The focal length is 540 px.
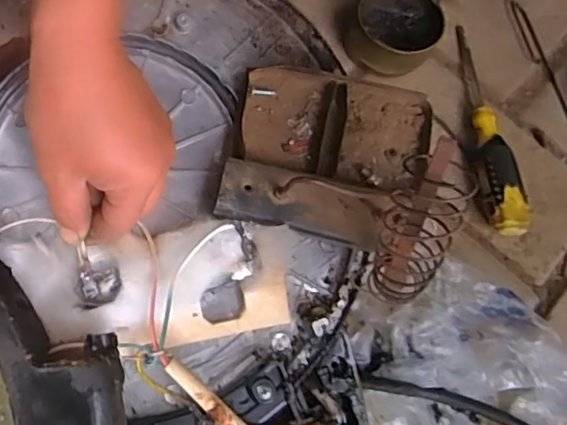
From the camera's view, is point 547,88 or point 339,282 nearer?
point 339,282

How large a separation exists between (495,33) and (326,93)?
206 millimetres

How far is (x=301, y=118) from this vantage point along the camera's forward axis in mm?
341

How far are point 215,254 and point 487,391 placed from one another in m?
0.192

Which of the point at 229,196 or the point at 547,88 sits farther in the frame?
the point at 547,88

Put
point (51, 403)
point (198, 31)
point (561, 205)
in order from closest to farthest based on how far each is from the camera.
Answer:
point (51, 403)
point (198, 31)
point (561, 205)

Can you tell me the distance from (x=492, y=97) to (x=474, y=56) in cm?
3.5

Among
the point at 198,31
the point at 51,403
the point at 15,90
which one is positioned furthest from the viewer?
the point at 198,31

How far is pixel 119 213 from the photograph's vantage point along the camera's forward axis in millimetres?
278

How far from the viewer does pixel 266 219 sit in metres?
0.319

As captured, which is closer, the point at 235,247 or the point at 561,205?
the point at 235,247

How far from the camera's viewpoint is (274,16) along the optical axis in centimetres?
35.9

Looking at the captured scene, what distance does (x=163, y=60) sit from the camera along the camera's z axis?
1.108ft

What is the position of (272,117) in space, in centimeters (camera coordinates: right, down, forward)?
(-1.0, -6.1, 33.8)

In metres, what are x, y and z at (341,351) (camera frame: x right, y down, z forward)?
(0.028, 0.077, 0.343)

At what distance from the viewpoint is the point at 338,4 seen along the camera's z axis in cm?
44.6

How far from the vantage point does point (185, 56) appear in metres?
0.339

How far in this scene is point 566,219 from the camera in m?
0.453

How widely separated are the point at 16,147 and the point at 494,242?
1.134 feet

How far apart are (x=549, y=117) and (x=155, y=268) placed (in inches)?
13.22

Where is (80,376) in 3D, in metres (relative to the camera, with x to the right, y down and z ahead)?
(-0.101, 0.080, 0.262)

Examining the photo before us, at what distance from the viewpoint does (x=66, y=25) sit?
0.773ft

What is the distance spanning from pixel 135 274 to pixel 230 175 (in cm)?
8.0
